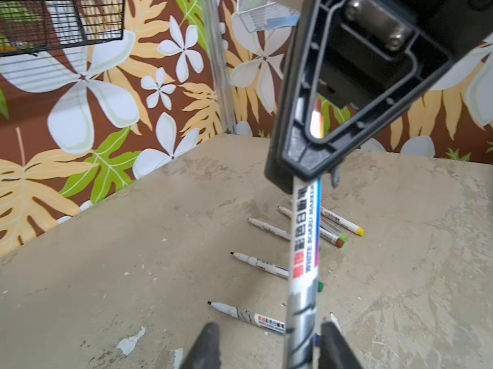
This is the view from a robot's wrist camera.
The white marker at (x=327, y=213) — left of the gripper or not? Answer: no
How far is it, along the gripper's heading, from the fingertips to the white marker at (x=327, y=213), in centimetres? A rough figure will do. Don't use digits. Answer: thirty-two centimetres
